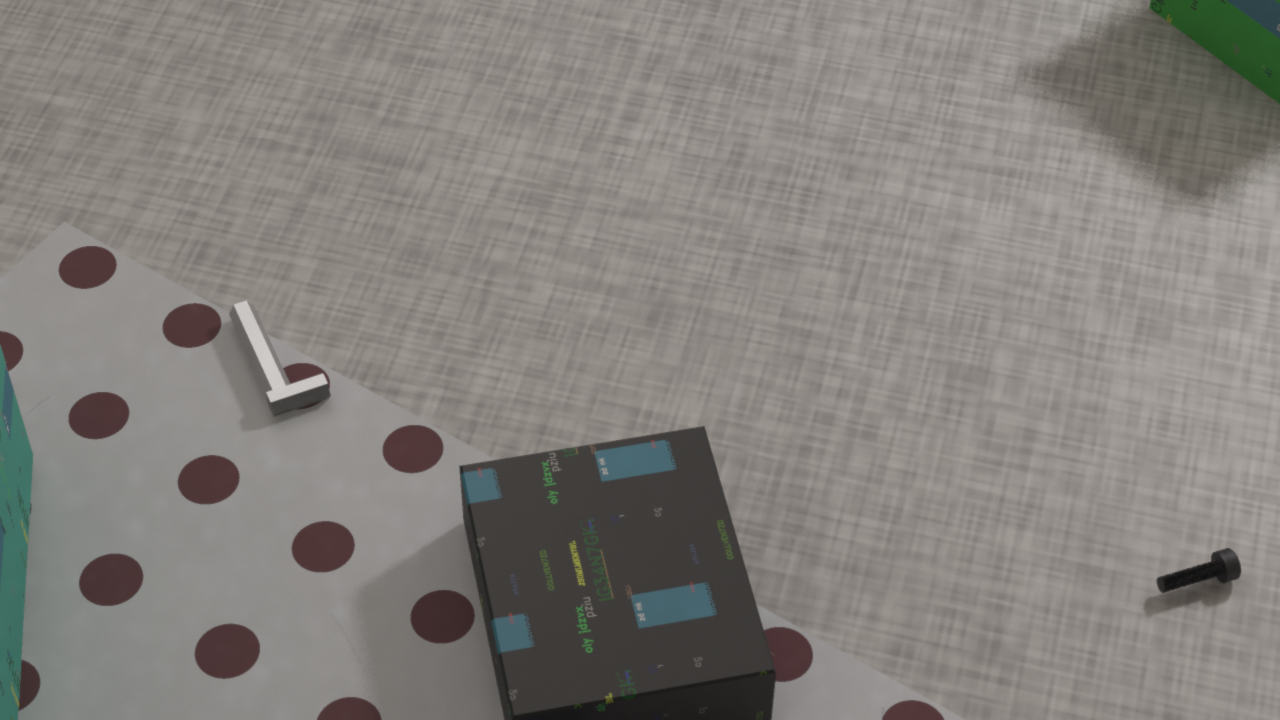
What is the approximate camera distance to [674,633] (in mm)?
664

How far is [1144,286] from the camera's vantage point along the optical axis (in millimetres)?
785

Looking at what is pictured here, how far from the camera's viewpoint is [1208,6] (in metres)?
0.842

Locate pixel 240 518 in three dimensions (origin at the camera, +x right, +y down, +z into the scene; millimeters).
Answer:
(-118, 47, 722)

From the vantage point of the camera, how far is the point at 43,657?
0.690 metres

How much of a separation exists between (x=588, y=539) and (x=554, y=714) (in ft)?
0.184

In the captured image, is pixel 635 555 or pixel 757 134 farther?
pixel 757 134

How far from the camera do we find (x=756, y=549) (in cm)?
71.8

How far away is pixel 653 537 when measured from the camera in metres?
0.684

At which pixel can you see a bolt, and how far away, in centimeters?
(1216, 567), 70.7 centimeters

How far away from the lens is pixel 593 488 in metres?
0.695

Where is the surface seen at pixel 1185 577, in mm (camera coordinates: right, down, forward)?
(157, 63, 705)

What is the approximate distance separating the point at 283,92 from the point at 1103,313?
28.7 cm

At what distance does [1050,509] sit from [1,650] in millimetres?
305

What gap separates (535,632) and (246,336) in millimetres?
156

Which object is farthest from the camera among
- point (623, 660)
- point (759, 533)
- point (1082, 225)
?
point (1082, 225)

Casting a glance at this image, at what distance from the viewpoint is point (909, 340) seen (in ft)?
2.524

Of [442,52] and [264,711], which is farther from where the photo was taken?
[442,52]
